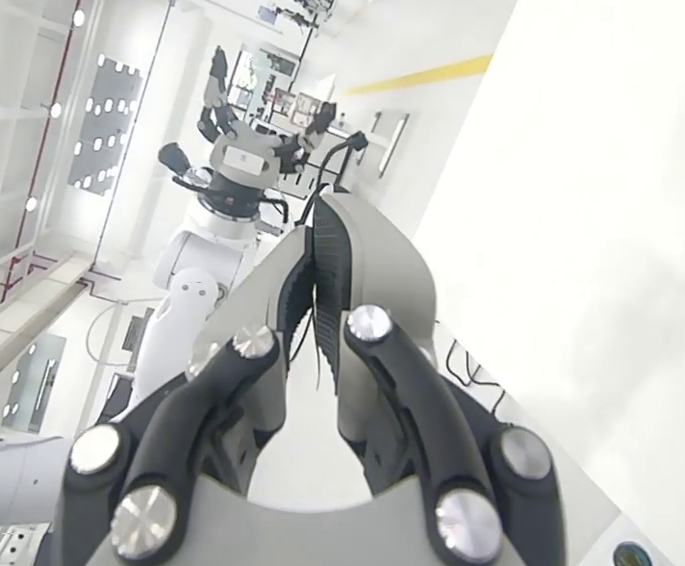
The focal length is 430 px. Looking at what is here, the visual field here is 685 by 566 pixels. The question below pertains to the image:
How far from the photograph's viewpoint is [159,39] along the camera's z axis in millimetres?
6639

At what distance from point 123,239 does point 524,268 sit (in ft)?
27.487

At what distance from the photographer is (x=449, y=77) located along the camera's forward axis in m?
2.442

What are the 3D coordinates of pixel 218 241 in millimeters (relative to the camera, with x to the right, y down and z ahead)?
(-139, -50, 469)

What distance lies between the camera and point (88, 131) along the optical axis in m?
6.957

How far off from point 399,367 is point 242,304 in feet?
0.129

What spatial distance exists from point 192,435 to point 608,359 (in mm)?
375

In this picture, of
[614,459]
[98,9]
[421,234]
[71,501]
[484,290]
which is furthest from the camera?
[98,9]

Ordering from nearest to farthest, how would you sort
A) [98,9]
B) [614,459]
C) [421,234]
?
1. [614,459]
2. [421,234]
3. [98,9]

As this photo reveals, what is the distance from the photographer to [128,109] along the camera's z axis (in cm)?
694.1

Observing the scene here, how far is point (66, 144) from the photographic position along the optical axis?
686.3 cm

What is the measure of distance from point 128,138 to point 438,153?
22.088 ft

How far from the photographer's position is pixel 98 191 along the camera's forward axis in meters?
7.293

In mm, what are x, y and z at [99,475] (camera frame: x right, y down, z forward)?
(-39, 30, 70)

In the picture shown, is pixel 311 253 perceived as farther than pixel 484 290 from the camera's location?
No

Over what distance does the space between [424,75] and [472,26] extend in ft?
1.654

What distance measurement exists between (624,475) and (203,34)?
323.70 inches

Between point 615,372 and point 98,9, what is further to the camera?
point 98,9

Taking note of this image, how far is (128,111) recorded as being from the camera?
6.951 metres

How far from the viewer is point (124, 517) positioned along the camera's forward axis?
6.2 centimetres

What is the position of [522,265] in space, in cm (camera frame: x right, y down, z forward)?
(19.3, -2.4, 47.9)

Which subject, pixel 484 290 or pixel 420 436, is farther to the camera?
pixel 484 290

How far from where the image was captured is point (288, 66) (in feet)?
22.756
